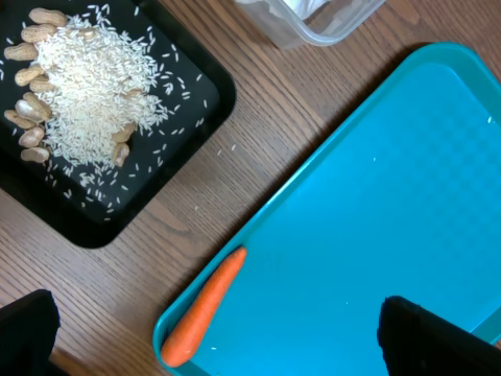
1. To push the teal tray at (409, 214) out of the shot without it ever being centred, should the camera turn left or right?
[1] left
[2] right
1
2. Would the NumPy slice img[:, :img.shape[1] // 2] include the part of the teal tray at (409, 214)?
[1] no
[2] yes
1
